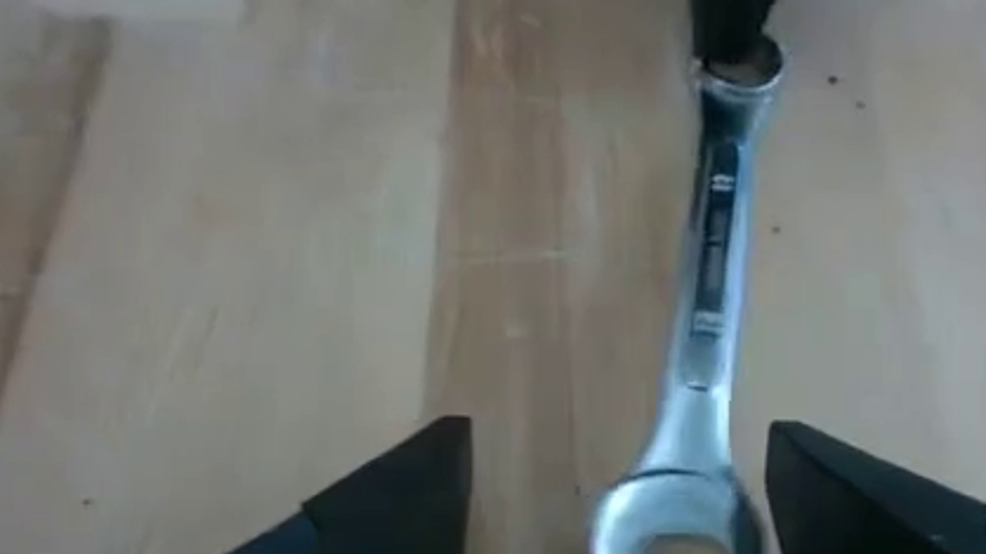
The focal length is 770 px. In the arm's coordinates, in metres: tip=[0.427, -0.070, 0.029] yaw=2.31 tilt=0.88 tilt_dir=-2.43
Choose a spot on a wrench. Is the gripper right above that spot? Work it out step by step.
Wrench: pixel (704, 364)
Where the gripper would land: (608, 495)
Gap right in the picture ≈ 0.018 m
Gap up in the picture ≈ 0.023 m
Picture right, in the arm's axes = (cos(yaw), sin(yaw)) = (cos(2.31), sin(2.31)) = (-0.674, 0.739)
Picture up, in the arm's axes = (-sin(yaw), cos(yaw)) = (-0.739, -0.674)
Move = gap right × picture right + gap up × picture up = 0.018 × (-0.674, 0.739) + 0.023 × (-0.739, -0.674) = (-0.029, -0.002) m
Goal = tip + move = (0.427, -0.070) + (-0.029, -0.002) = (0.398, -0.072) m
Length of the move = √((-0.029)² + (-0.002)²) = 0.029 m
Lined up (within 0.02 m)? 0.029 ≥ 0.02, so no
